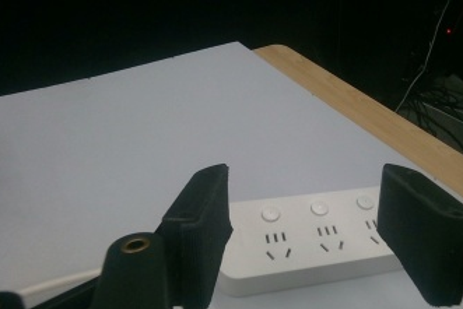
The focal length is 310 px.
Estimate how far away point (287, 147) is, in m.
0.356
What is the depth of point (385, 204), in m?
0.098
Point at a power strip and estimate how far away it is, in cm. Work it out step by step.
Location: (305, 241)
Edge pixels: (297, 195), (311, 284)
Size in the image = sqrt((311 - 297)^2 + (284 - 195)^2) = 90 px
Actual size ≈ 7.2 cm
Depth = focal length * actual size / size in the image = 310 * 7.2 / 90 = 24.8 cm
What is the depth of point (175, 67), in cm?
46.4
